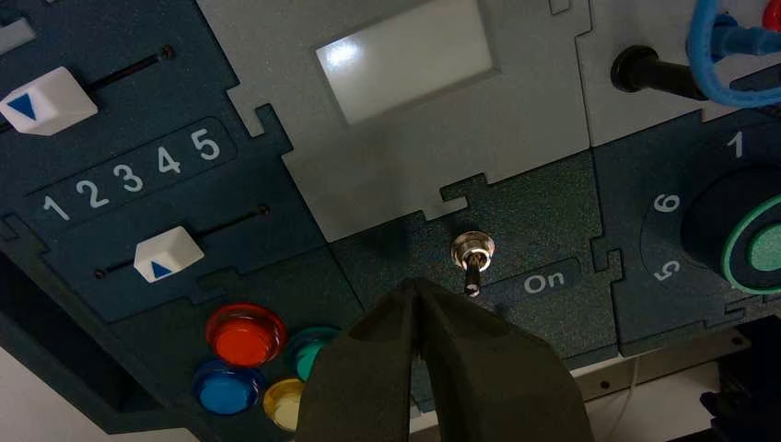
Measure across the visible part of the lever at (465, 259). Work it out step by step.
Physical span ≈ 1.4 cm
Edge pixels: (451, 255), (487, 267)
Span in the image = √((487 − 451)² + (267 − 255)²) = 38 px
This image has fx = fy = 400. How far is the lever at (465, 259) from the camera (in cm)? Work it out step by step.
Distance from the camera = focal length × physical span ÷ span in the image = 400 × 1.4 ÷ 38 = 14.7 cm
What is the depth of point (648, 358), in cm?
42.9
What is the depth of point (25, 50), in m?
0.111
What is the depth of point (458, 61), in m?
0.121
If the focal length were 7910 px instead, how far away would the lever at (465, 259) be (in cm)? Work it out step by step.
Distance from the camera = focal length × physical span ÷ span in the image = 7910 × 1.4 ÷ 38 = 291.4 cm
